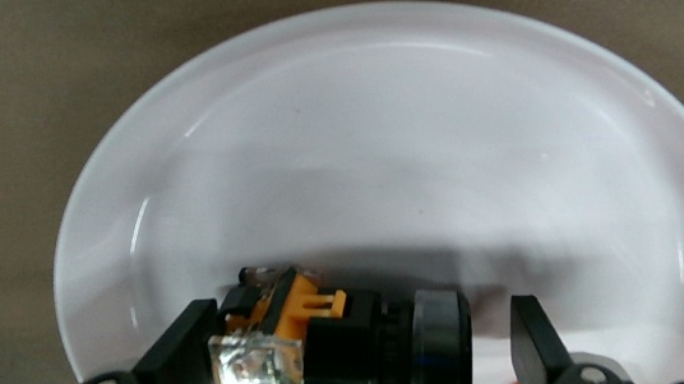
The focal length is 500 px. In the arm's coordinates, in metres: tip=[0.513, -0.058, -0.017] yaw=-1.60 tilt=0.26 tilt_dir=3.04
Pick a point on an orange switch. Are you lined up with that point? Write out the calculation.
Orange switch: at (337, 341)
Spot straight below the gripper: (364, 305)
Gap right in the picture: about -0.004 m
Gap up in the picture: about 0.019 m, after correcting for the viewing angle (in raw pixels, the point is below the landing spot)
Picture right, in the arm's axes = (cos(yaw), sin(yaw)) = (cos(-1.60), sin(-1.60)) = (-0.029, -1.000)
Picture up, in the arm's axes = (-sin(yaw), cos(yaw)) = (1.000, -0.029)
Move = gap right * picture right + gap up * picture up = -0.004 * (-0.029, -1.000) + 0.019 * (1.000, -0.029) = (0.019, 0.003) m
Goal = tip + move = (0.513, -0.058) + (0.019, 0.003) = (0.532, -0.055) m
Distance to move = sqrt(0.019^2 + 0.003^2) = 0.019 m
Lined up (within 0.02 m)? 0.019 < 0.02, so yes
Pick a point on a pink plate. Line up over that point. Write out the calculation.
Pink plate: at (407, 135)
Spot straight below the gripper: (364, 305)
Gap right in the picture: about 0.015 m
Gap up in the picture: about 0.066 m
Picture right, in the arm's axes = (cos(yaw), sin(yaw)) = (cos(-1.60), sin(-1.60)) = (-0.029, -1.000)
Picture up, in the arm's axes = (-sin(yaw), cos(yaw)) = (1.000, -0.029)
Move = gap right * picture right + gap up * picture up = 0.015 * (-0.029, -1.000) + 0.066 * (1.000, -0.029) = (0.066, -0.017) m
Goal = tip + move = (0.513, -0.058) + (0.066, -0.017) = (0.579, -0.075) m
Distance to move = sqrt(0.066^2 + (-0.017)^2) = 0.068 m
Lined up to begin with (within 0.02 m)? 0.068 >= 0.02, so no
